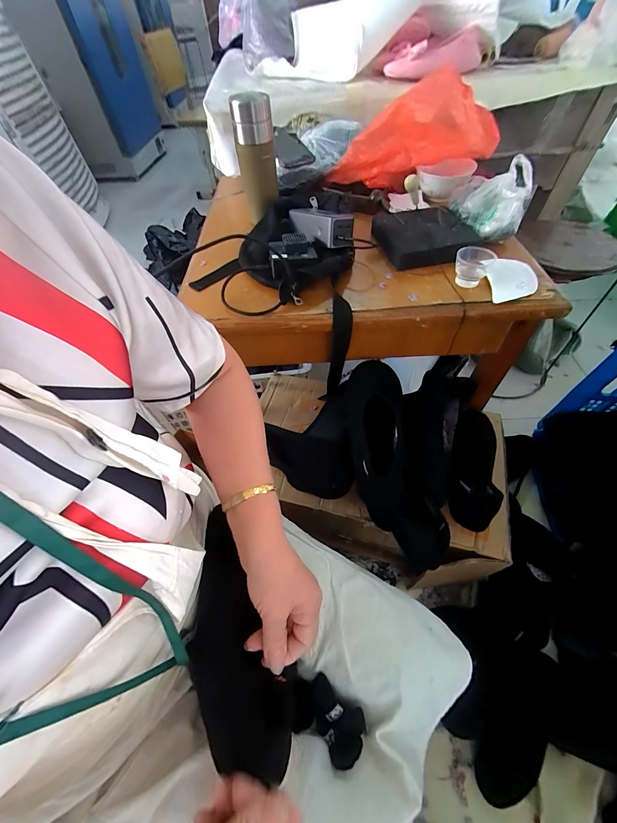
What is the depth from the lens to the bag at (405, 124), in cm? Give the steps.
Edge pixels: (329, 181), (462, 78)
True size parallel to the image plane ≈ 32.2 cm
Size in the image = sqrt((462 - 329)^2 + (181 - 78)^2) = 168 px
Focal length ≈ 310 px
Depth = focal length * true size / size in the image = 310 * 32.2 / 168 = 59.4 cm
